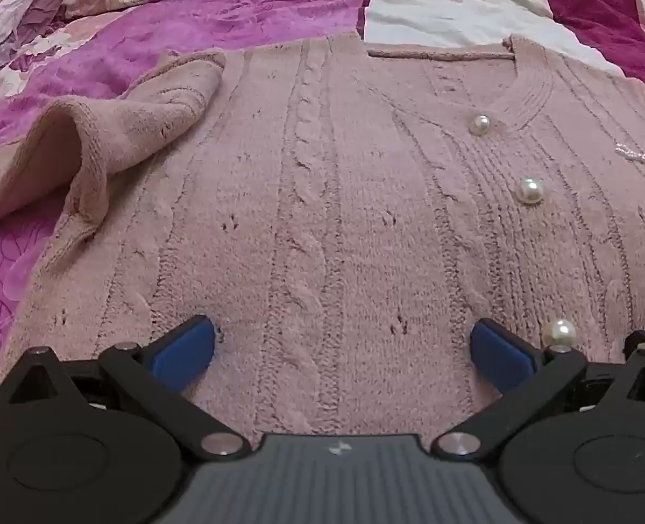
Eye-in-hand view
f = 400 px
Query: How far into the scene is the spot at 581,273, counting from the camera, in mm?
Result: 144
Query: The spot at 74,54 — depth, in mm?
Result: 421
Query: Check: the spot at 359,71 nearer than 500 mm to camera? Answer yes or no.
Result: yes
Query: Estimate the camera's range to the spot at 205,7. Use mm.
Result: 479
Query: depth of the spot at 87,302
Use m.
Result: 0.15
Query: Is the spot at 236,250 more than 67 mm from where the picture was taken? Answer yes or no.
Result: yes
